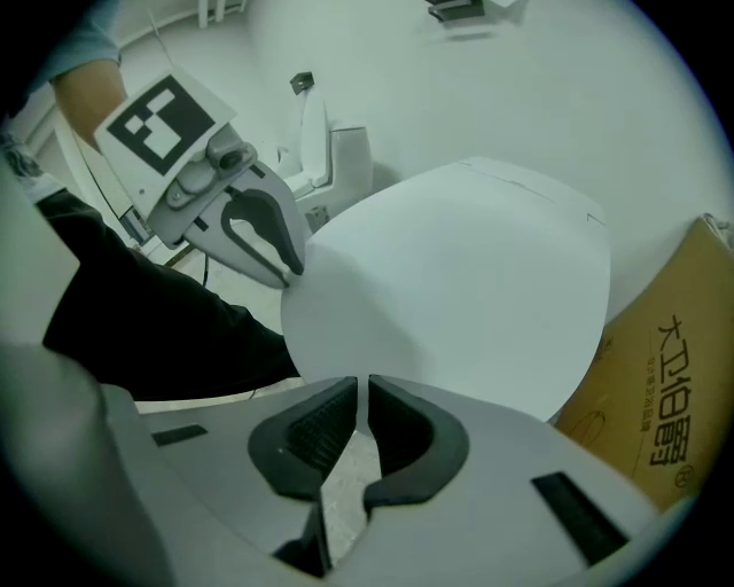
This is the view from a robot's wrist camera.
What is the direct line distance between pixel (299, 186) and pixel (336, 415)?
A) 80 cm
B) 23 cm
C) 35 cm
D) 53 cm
A)

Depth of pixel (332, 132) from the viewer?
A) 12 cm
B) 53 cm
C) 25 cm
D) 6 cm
B)

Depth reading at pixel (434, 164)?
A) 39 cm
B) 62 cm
B)

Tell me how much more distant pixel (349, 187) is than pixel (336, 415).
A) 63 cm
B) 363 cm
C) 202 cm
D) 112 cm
A)

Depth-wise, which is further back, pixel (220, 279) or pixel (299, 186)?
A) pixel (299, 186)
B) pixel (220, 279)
B)

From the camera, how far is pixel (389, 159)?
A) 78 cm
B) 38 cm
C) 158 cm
A)

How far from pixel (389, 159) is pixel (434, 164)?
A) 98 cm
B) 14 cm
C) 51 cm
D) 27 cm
D)

